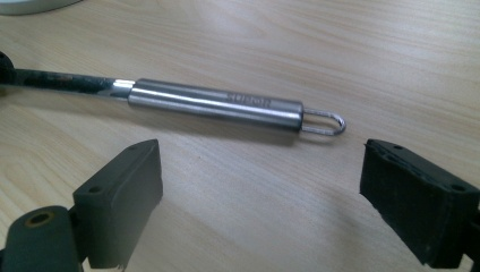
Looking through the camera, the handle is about 5.3 inches away.
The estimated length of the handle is 5.1 inches.
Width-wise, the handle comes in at 0.6 inches.
